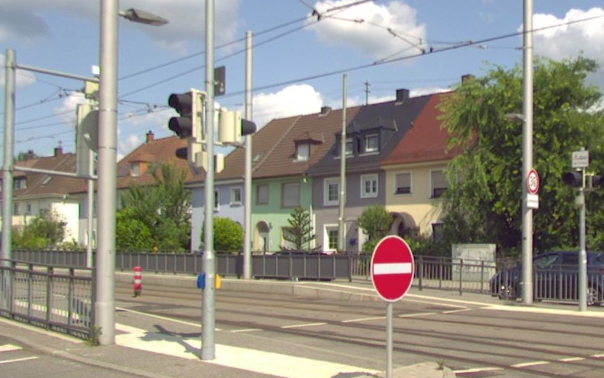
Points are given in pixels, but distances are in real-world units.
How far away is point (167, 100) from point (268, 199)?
41.1m

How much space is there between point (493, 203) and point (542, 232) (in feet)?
10.7

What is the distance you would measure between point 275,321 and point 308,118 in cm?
4090

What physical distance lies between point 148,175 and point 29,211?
19.6 m

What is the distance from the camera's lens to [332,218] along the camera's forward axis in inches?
1783

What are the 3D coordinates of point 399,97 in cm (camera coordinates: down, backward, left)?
(-581, -4771, -648)

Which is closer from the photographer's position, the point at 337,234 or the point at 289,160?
the point at 337,234

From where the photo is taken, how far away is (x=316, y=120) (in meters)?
53.2

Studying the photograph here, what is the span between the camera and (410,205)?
40770 millimetres

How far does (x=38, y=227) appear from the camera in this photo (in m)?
69.5

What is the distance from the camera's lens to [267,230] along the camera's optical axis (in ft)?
162

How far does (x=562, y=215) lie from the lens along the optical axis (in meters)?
28.4

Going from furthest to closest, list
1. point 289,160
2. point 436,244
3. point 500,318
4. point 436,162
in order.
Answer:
point 289,160 > point 436,162 > point 436,244 > point 500,318

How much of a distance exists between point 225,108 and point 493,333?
5.63 m

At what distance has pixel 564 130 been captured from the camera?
29.1 meters

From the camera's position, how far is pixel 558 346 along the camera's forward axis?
32.1 ft

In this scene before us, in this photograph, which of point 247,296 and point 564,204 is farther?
point 564,204

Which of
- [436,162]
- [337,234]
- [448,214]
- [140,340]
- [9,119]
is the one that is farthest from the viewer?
[337,234]

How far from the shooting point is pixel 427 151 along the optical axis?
41.0 m

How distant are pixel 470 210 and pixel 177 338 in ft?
74.4

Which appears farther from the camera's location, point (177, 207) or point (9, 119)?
point (177, 207)

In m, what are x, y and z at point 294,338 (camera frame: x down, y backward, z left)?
(2.17, -10.85, 0.10)

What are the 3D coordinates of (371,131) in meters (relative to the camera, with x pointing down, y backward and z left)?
(-3.40, -44.49, -4.33)
